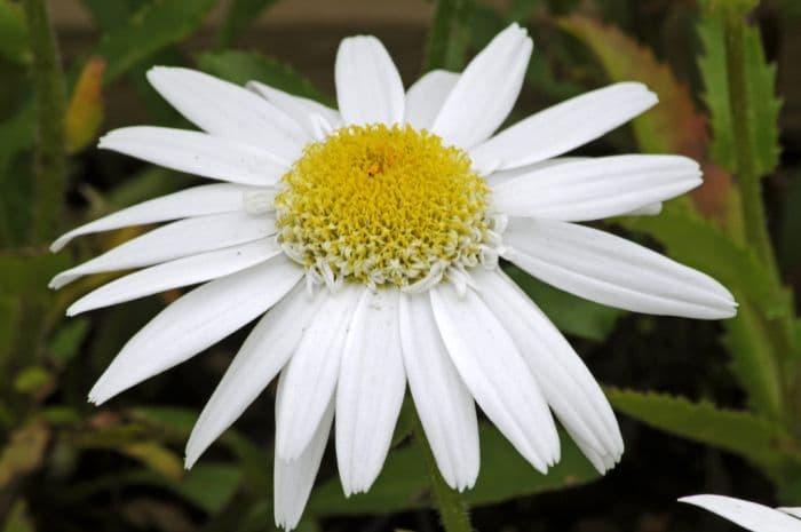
Q: If you stretched a string from the flower stem at pixel (745, 142) straight to the yellow disc floret at pixel (382, 207), how long would it be, in millimeters?
A: about 61 mm
Q: Would you say the white daisy flower at pixel (390, 257) or the green leaf at pixel (488, 486) is farther from the camera?
A: the green leaf
Q: Distance of the flower stem at pixel (745, 142) from camera < 470 mm?
A: yes
Q: Which is nearer to us in this shot, the yellow disc floret or the red-tinged leaf at pixel (665, 116)?
A: the yellow disc floret
Q: What depth would a depth sensor at the camera report for pixel (351, 88), in millimeters?
A: about 262 mm
Q: distance camera the petal fragment at pixel (612, 271)
Use millimeters.
A: about 225 mm
Q: How far into the scene is pixel (727, 255), counting from the camera, in millimeters?
A: about 264 mm
